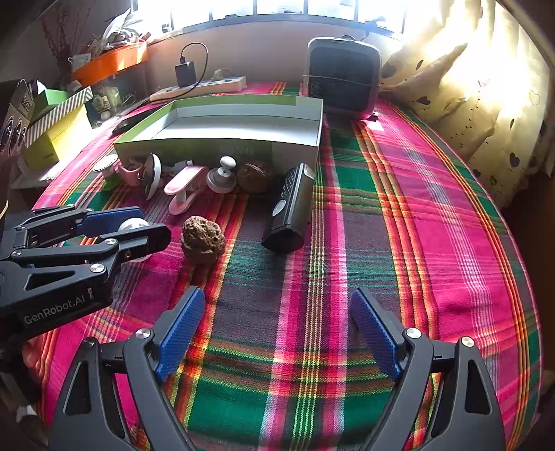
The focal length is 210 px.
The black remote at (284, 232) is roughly 24 millimeters across.
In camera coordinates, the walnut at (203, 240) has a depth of 115 millimeters.
